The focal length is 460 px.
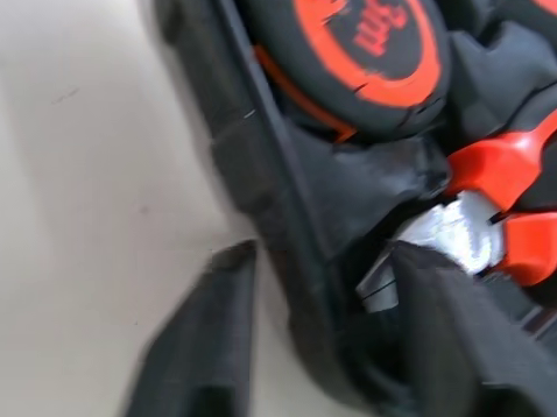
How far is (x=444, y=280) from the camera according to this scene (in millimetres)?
76

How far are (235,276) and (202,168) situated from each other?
0.042 m

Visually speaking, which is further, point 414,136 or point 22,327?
point 414,136

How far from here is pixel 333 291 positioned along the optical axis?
3.88 inches

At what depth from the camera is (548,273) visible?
0.412 ft

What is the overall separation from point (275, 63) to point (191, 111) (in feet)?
0.091

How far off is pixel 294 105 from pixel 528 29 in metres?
0.101

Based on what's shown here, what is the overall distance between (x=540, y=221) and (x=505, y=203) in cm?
1.5

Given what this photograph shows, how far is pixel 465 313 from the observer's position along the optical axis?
0.223 ft

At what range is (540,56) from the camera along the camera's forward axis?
154 millimetres

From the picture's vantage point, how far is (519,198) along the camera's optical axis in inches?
5.55

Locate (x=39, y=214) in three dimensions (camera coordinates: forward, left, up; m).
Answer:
(0.097, 0.050, -0.001)

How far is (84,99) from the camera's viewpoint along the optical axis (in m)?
0.108

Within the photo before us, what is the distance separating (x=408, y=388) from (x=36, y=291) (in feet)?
0.247

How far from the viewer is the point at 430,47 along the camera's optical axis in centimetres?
12.4

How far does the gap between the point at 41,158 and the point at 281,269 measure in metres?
0.058

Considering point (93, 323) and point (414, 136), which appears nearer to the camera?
point (93, 323)

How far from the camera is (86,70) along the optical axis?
11.1cm

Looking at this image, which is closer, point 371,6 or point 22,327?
point 22,327

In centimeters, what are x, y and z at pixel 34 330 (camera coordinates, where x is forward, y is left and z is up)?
(9.1, 4.9, -2.4)

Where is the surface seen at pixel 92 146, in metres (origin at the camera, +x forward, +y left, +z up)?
(0.106, 0.042, 0.014)
